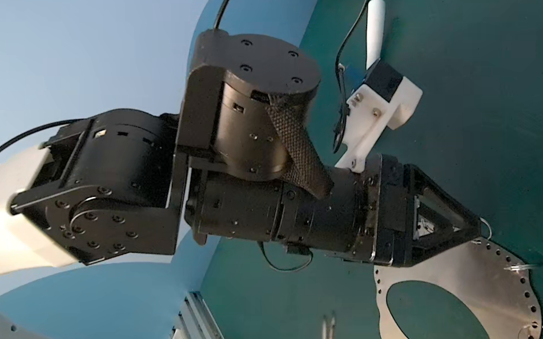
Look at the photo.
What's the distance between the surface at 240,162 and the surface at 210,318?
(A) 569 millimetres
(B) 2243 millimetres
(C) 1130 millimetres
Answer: A
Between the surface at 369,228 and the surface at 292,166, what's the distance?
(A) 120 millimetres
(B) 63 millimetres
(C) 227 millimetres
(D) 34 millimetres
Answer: B
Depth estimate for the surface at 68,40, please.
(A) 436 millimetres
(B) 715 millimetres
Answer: B
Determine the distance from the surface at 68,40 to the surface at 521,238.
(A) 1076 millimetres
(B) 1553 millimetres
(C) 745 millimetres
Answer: C
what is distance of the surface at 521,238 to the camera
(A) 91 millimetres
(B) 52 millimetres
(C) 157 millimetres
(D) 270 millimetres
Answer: D
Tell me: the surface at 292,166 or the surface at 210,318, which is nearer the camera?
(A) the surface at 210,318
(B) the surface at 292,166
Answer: B
